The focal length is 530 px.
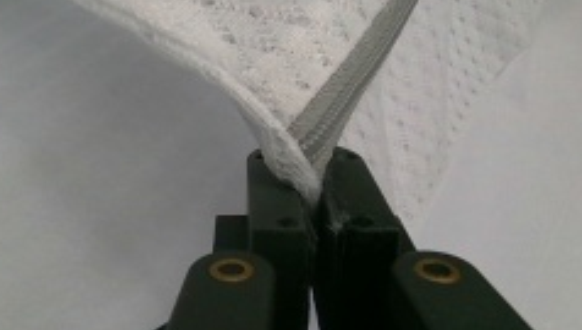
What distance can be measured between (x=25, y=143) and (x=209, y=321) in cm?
7.3

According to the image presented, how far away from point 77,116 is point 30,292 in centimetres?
4.1

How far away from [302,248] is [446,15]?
14.1 cm

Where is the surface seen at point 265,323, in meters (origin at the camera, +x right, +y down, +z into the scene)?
(-0.003, 0.019, 0.062)

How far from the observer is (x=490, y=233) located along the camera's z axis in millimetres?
173

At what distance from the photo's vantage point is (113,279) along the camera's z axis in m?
0.113

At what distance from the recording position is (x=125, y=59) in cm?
12.9

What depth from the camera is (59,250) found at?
10.9 centimetres

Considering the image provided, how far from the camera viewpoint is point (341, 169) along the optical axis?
9.7 centimetres

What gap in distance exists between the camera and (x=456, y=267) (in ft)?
0.244

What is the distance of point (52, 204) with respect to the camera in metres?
0.111

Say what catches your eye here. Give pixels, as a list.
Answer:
- grey hem (363, 59)

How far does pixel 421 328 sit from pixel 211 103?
83 mm

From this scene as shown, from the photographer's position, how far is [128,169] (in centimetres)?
12.1

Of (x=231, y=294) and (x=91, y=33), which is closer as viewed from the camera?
(x=231, y=294)

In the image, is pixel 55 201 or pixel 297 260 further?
pixel 55 201

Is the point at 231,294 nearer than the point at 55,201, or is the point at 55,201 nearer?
the point at 231,294

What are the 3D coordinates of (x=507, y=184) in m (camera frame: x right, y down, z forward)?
(0.072, 0.007, 0.184)
